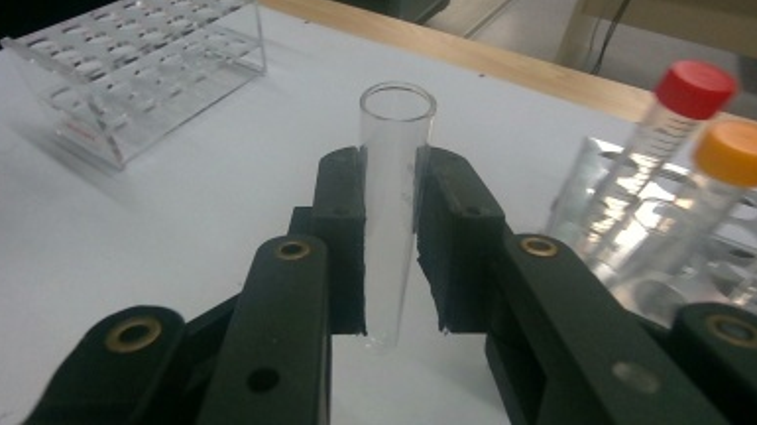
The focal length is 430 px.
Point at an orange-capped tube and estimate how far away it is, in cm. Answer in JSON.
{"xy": [728, 164], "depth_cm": 12.5}
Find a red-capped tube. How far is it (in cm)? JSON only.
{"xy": [679, 121], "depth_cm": 14.5}
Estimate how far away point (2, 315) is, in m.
0.217
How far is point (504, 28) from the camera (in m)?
2.007
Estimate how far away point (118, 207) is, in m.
0.270
